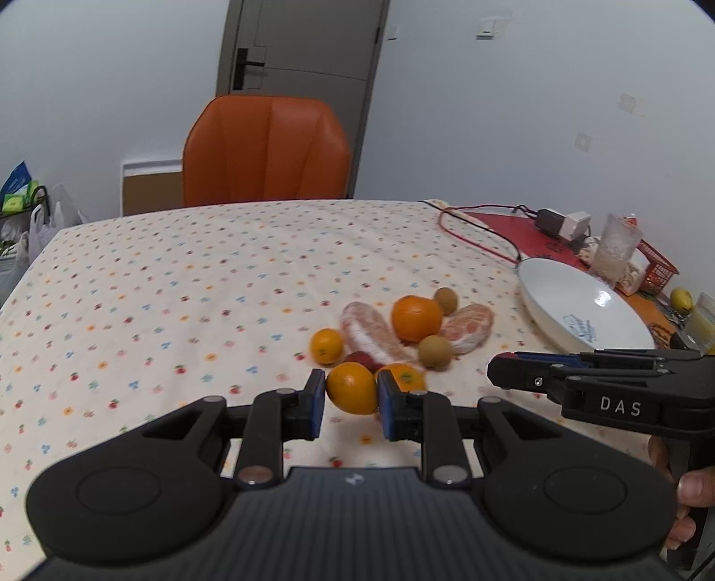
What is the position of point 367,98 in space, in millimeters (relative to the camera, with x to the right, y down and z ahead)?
(83, -1204, 1738)

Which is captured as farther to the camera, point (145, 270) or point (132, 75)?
point (132, 75)

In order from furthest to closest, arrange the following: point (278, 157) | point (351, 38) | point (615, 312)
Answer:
point (351, 38), point (278, 157), point (615, 312)

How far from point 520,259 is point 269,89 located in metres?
1.64

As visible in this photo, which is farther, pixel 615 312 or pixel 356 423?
pixel 615 312

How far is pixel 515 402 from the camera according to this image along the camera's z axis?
237mm

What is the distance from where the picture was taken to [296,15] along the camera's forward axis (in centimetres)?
126.5

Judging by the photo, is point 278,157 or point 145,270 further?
point 278,157

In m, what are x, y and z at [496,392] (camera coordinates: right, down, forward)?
(0.115, 0.075, 0.244)

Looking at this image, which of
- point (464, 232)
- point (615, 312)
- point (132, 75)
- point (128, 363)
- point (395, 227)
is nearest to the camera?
point (128, 363)

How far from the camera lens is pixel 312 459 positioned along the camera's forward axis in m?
0.18

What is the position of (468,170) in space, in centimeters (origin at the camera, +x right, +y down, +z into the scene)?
(45.5, -51.0, 120.1)

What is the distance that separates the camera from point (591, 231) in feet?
2.57

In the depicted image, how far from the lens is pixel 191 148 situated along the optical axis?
2.475 ft

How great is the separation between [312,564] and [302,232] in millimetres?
404

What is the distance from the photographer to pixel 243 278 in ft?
1.03

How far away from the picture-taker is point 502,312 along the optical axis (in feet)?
1.13

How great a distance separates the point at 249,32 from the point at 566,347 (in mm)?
1862

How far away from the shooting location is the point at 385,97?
5.258ft

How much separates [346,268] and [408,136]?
55.15 inches

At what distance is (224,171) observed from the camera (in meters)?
0.86

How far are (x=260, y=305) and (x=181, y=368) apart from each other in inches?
3.77

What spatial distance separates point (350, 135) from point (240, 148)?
3.832 feet
